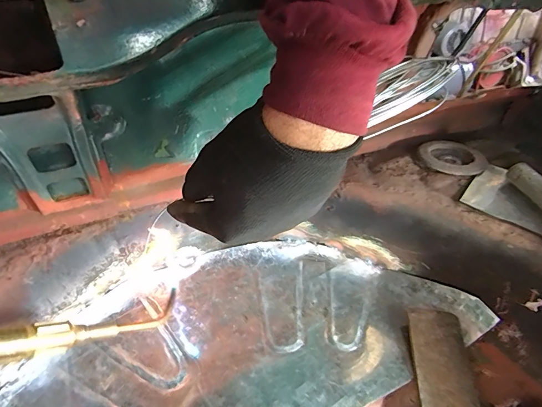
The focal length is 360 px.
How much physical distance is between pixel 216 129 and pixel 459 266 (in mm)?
325

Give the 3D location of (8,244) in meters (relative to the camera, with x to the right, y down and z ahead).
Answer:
(-0.270, 0.042, 0.366)

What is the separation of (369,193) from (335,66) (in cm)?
28.0

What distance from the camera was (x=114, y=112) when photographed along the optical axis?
318 millimetres

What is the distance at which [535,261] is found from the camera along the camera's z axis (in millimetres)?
361

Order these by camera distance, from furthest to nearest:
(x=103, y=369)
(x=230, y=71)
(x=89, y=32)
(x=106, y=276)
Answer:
(x=106, y=276) → (x=103, y=369) → (x=230, y=71) → (x=89, y=32)

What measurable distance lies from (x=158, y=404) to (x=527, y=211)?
44.5 cm

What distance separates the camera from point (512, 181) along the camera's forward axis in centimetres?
43.0

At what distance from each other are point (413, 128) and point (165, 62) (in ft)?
1.253

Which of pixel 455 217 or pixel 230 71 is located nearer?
pixel 230 71

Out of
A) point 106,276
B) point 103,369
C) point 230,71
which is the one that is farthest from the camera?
point 106,276

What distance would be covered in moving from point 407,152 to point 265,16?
36.2 cm

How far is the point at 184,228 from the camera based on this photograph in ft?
1.521

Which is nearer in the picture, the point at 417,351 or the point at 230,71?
the point at 230,71

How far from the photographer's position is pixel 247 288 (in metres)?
0.472

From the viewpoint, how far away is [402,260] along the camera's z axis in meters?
0.473

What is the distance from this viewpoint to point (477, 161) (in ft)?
1.553

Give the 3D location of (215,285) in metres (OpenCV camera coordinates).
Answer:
(-0.073, 0.109, 0.474)

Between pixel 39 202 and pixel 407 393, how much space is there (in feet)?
1.381

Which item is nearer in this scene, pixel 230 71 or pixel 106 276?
pixel 230 71

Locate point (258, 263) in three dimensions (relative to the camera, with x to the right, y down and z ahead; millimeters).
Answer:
(-17, 83, 497)

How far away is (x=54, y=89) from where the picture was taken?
21.4 cm

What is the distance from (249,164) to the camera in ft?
0.702
